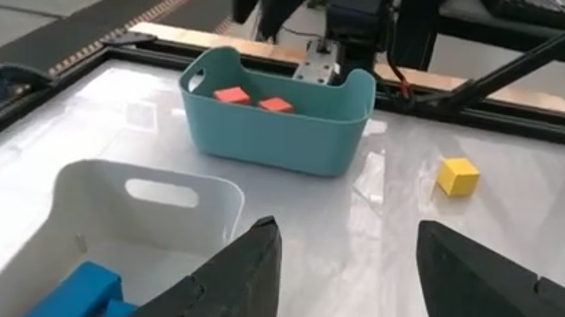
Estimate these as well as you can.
(1) Verify: pixel (305, 282) has smaller depth from the camera than pixel (455, 261).
A: No
B: Yes
Solution: A
(2) Depth estimate for pixel (249, 174), please.
A: 19.7 inches
B: 47.3 inches
C: 30.5 inches
Solution: A
(3) How far do you reckon pixel (110, 309) is from pixel (140, 187)?
A: 2.1 inches
B: 4.3 inches
C: 1.0 inches
D: 8.9 inches
Solution: B
(4) For this image, is pixel (140, 187) less than 20 inches away from the camera?
A: No
B: Yes
Solution: B
(5) Measure how far pixel (179, 276) and pixel (140, 155) are from each other.
A: 14.0 inches
B: 7.6 inches
Solution: B
